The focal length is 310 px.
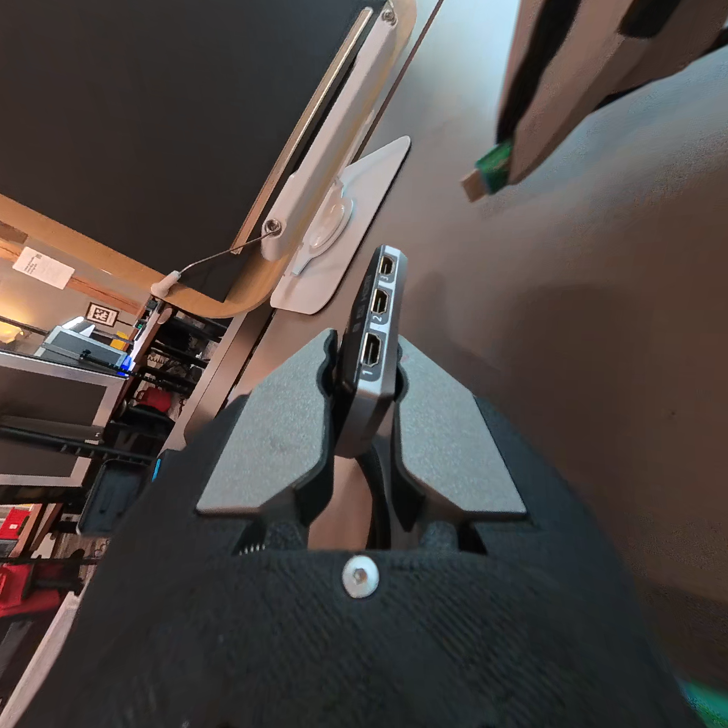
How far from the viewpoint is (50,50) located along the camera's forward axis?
0.213 meters

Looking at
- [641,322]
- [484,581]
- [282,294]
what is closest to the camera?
[484,581]

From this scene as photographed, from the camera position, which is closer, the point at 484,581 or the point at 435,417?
the point at 484,581

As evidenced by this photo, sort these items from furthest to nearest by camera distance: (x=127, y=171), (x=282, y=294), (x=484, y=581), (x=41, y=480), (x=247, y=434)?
1. (x=41, y=480)
2. (x=282, y=294)
3. (x=127, y=171)
4. (x=247, y=434)
5. (x=484, y=581)

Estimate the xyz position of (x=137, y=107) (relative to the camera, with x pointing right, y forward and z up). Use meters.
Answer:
(-0.157, 0.212, 0.178)

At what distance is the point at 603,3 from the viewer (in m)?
0.096

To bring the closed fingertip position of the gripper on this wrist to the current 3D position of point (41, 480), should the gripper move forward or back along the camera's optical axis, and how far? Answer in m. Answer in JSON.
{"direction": "forward", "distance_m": 0.409}

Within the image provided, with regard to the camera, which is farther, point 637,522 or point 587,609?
point 637,522

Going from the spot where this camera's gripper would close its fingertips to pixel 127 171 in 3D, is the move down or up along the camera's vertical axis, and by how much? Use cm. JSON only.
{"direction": "up", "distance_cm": 11.7}

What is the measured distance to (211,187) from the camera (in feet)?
0.702

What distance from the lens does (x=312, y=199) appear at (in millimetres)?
228

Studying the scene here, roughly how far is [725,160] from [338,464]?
23.6cm

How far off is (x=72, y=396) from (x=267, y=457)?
68.3 cm

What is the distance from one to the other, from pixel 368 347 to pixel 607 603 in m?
0.081

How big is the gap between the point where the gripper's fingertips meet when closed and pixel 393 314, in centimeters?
3.7

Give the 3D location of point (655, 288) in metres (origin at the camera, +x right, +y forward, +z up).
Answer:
(0.116, 0.122, 0.030)

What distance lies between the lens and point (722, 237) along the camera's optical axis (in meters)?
0.114

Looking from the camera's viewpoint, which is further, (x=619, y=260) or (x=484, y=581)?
(x=619, y=260)

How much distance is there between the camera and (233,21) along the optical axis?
222mm

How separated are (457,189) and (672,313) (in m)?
0.177

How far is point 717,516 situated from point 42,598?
104.99 inches

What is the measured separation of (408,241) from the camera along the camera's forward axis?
0.844 ft

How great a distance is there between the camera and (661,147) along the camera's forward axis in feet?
0.466

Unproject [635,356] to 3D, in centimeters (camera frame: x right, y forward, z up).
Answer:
(10.4, 11.7, 0.3)

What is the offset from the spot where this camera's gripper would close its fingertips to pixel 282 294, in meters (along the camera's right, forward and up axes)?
(-0.108, 0.252, 0.078)

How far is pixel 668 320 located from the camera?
11.5 cm

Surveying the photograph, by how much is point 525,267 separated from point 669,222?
0.056 metres
